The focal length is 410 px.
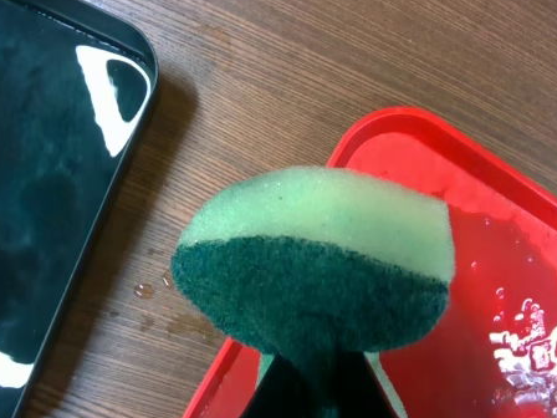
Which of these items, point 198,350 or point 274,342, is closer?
point 274,342

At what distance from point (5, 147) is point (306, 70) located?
0.588 ft

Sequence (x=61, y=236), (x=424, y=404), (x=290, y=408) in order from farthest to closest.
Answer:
(x=424, y=404) > (x=61, y=236) > (x=290, y=408)

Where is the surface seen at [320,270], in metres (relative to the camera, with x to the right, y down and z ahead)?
(0.008, 0.012, 0.077)

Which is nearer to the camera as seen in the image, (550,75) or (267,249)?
(267,249)

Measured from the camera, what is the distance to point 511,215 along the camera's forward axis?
0.874ft

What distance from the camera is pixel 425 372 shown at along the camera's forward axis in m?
0.27

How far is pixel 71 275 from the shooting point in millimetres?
249

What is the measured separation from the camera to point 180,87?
0.827 ft

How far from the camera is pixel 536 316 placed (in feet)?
0.89

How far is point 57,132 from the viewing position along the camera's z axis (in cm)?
24.6

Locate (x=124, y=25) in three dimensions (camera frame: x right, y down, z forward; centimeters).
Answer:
(-7.9, -9.5, 22.0)

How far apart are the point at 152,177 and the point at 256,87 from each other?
3.30 inches

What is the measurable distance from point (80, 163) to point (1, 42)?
7.6 centimetres

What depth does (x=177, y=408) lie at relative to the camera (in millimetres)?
263

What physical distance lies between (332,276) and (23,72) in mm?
243

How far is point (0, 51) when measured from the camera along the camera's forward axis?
9.52 inches

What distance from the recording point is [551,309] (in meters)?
0.27

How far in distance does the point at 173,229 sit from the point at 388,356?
0.539 ft

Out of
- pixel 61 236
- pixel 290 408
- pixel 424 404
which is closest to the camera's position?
pixel 290 408

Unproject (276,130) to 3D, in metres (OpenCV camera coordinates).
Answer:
(0.000, -0.050, 0.257)

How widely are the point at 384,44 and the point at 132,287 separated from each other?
222 mm

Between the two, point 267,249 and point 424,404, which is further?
point 424,404
